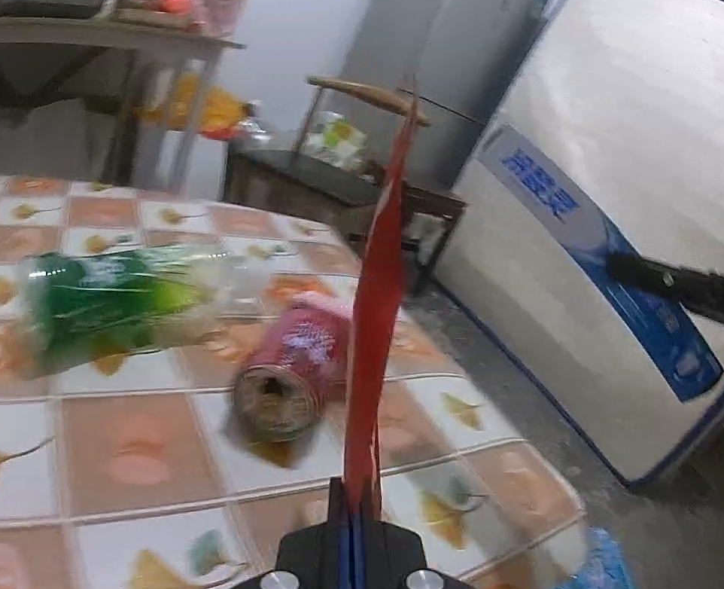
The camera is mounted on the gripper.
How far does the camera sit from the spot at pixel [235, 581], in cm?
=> 20.9 cm
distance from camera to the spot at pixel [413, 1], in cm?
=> 187.0 cm
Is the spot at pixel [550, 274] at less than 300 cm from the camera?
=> Yes
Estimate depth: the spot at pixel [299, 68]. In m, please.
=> 2.239 m
